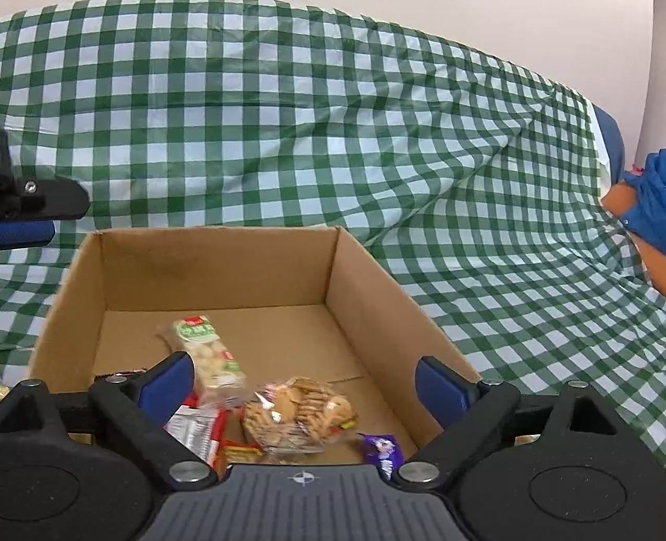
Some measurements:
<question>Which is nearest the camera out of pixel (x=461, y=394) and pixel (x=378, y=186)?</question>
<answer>pixel (x=461, y=394)</answer>
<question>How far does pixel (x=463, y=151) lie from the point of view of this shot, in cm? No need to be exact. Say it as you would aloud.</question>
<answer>seventy-one centimetres</answer>
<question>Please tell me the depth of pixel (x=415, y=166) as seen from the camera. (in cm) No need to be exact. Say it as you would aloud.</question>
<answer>sixty-eight centimetres</answer>
